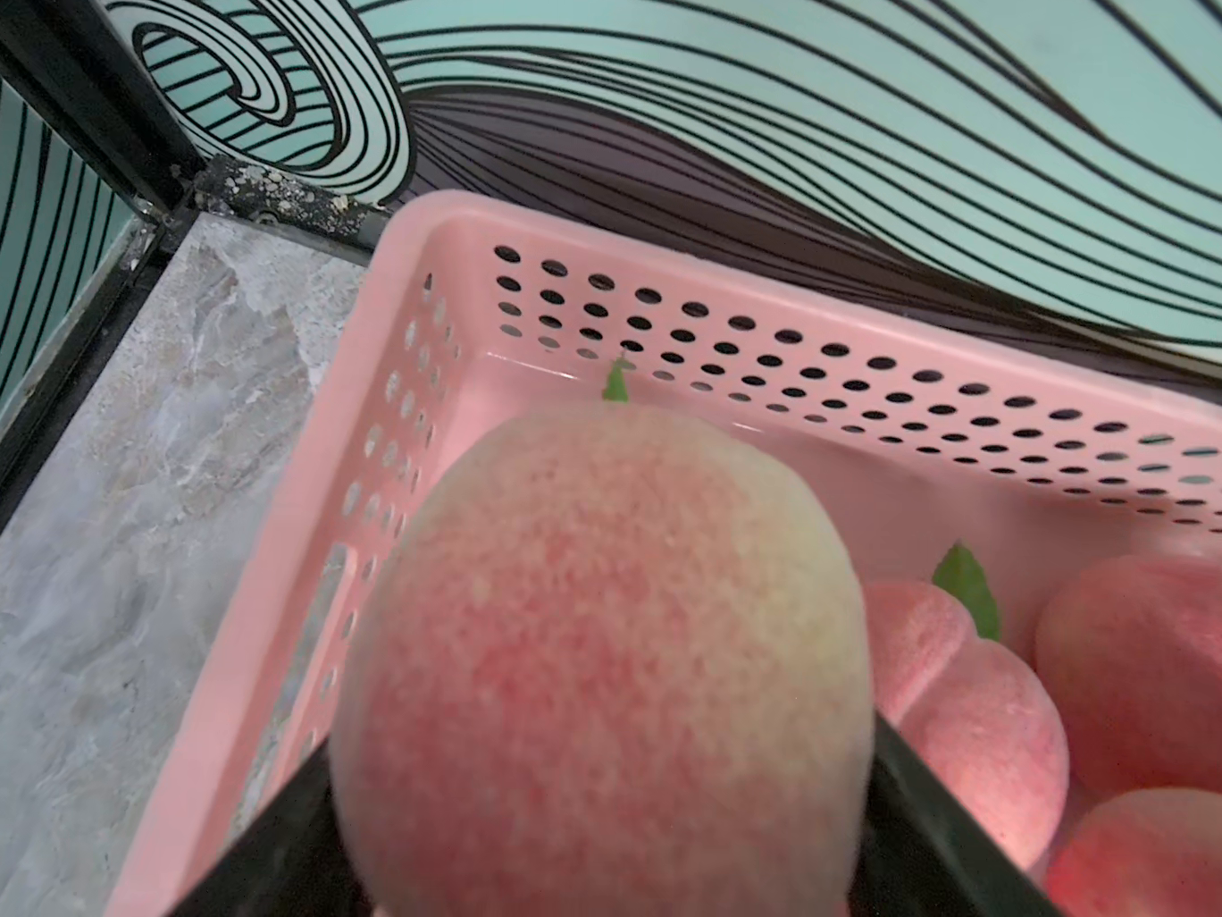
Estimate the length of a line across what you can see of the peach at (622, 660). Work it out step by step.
Real size ≈ 5.9 cm
Opposite edges: (347, 660), (866, 660)
Size in pixels = 866 - 347 = 519 px
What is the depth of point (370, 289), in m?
0.159
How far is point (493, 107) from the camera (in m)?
0.211
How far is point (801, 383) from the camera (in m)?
0.205
